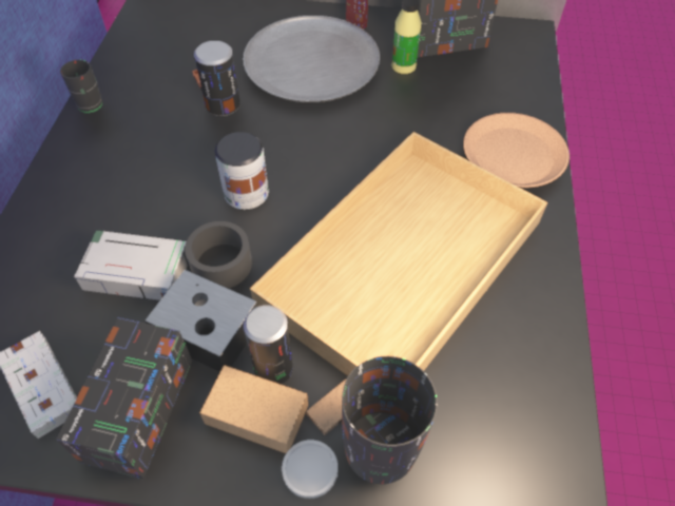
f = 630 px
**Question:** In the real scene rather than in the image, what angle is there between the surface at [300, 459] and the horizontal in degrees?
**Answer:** 0

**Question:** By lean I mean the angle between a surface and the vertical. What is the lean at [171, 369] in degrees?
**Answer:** 0

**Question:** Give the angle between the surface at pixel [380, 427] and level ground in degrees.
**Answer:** 0

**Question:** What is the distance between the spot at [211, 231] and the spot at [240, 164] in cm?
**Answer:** 11

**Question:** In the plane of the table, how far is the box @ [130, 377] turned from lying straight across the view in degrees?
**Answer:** 77

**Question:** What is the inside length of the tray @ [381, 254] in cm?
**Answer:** 40

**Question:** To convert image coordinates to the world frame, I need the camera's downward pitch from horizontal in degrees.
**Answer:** 54

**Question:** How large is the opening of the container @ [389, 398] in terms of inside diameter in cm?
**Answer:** 10

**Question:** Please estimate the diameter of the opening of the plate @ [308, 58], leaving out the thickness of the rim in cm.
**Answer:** 27

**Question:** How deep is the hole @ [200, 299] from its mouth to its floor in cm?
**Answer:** 2

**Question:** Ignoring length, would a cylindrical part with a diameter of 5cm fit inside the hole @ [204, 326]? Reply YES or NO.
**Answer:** NO

